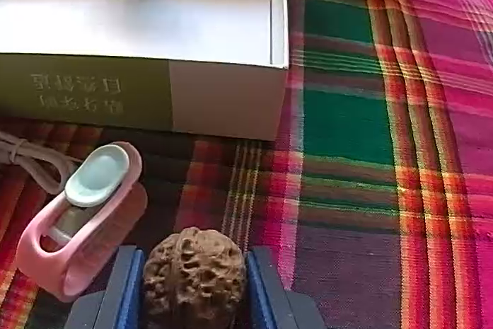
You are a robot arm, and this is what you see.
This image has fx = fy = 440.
Q1. Do you know how wide the wrinkly brown walnut near (x=194, y=276) is? Don't use digits.
A1. twenty-six millimetres

Q2. How far from the camera would you say the wrinkly brown walnut near (x=194, y=276) is? Don't use digits.
A2. one hundred four millimetres

